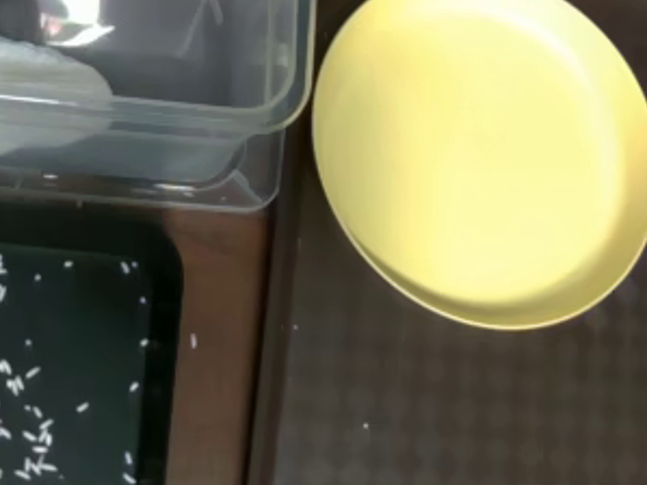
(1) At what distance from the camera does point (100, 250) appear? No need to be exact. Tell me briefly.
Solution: Depth: 31 cm.
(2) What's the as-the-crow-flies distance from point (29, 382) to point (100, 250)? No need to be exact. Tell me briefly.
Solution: About 7 cm, straight-line.
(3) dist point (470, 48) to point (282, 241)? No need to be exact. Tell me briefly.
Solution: Looks like 15 cm.
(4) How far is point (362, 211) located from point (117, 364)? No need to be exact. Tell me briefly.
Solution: That's roughly 14 cm.
